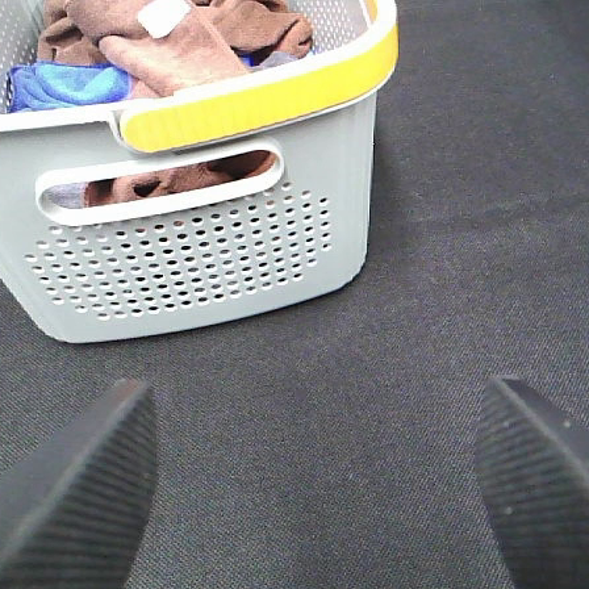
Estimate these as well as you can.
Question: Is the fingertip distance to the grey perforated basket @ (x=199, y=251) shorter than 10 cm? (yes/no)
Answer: no

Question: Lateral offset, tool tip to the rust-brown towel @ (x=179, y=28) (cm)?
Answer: 9.0 cm to the left

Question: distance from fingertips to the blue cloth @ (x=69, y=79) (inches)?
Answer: about 17.3 in

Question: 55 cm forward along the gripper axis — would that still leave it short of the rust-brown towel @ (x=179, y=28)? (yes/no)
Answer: no

